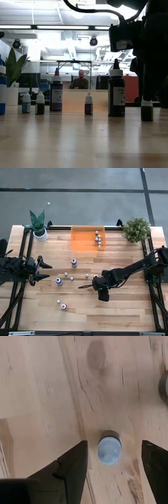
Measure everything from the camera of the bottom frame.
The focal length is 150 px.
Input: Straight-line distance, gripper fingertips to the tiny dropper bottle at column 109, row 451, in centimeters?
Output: 0.9 centimeters
